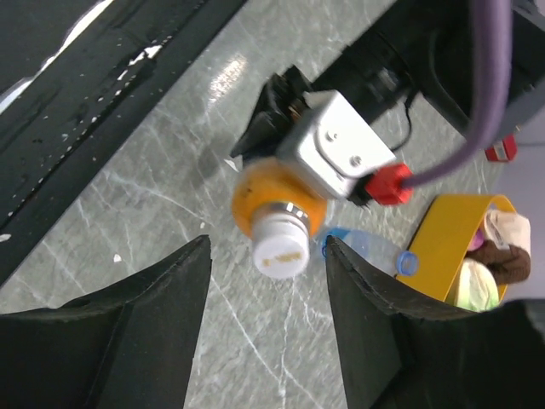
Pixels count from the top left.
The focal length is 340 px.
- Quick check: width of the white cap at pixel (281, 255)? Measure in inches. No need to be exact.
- 1 in
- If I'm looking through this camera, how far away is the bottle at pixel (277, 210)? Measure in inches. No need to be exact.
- 7 in
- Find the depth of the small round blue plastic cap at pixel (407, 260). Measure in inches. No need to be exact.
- 17 in
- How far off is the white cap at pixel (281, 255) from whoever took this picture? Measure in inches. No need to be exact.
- 7 in
